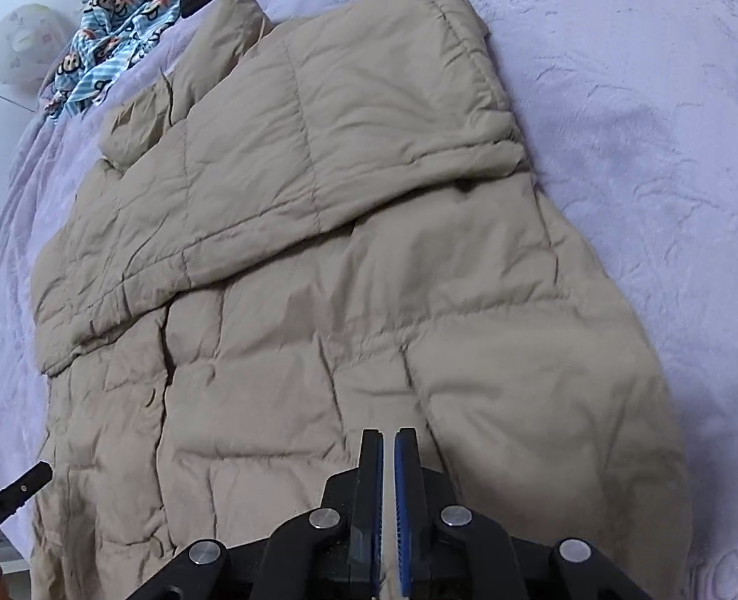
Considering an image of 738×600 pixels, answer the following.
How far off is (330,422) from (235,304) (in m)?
0.093

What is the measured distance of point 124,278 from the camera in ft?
0.826

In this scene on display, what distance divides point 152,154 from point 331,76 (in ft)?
0.577

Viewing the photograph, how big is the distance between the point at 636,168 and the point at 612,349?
0.099 meters

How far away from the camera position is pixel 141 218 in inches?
9.92

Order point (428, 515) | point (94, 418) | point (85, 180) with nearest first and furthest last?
point (428, 515) → point (94, 418) → point (85, 180)

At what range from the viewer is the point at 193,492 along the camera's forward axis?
178 millimetres

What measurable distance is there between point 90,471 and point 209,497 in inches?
6.24

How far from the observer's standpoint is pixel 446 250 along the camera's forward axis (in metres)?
0.156

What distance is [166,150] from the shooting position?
0.259m

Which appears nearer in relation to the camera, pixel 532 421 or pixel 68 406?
pixel 532 421

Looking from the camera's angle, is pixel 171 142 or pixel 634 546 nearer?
pixel 634 546

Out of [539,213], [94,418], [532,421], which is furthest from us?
[94,418]

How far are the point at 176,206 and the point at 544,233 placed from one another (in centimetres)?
22.1

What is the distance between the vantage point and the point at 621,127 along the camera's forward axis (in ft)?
0.502

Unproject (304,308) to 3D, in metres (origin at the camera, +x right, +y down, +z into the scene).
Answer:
(-0.031, 0.004, 0.184)

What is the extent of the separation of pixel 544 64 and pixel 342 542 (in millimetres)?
243

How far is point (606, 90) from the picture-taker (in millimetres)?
160

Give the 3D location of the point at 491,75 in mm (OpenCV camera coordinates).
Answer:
(57, -111, 159)

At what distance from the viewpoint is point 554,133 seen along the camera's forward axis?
0.169 metres

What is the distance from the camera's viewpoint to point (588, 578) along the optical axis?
0.153 ft

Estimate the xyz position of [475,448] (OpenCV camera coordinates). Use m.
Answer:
(0.038, 0.053, 0.128)
